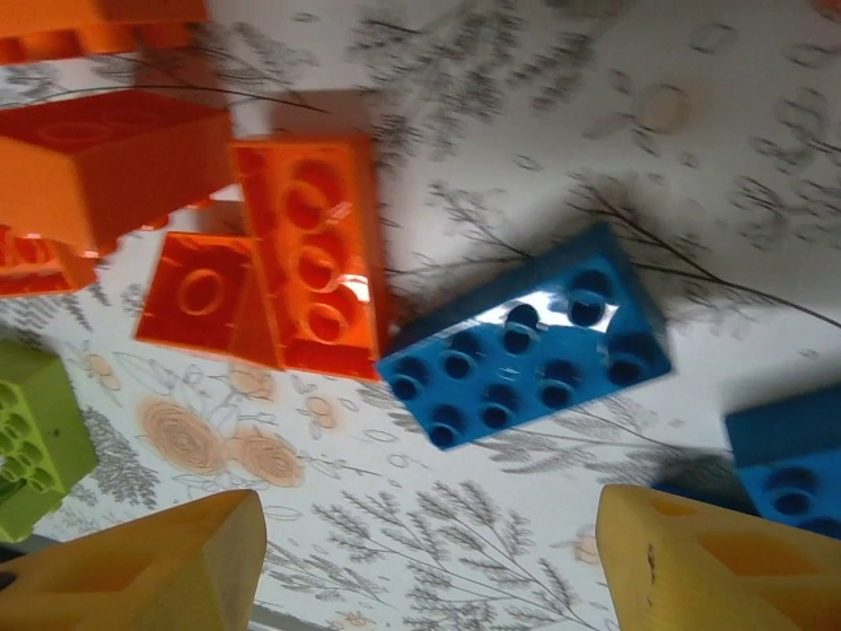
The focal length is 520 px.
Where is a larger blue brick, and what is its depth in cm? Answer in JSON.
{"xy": [565, 331], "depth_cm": 10.9}
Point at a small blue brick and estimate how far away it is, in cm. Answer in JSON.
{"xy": [783, 441], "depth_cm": 11.2}
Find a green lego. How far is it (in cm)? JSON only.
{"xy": [47, 452], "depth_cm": 21.1}
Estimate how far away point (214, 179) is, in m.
0.130
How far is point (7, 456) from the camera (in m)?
0.223
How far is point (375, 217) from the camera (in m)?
0.125
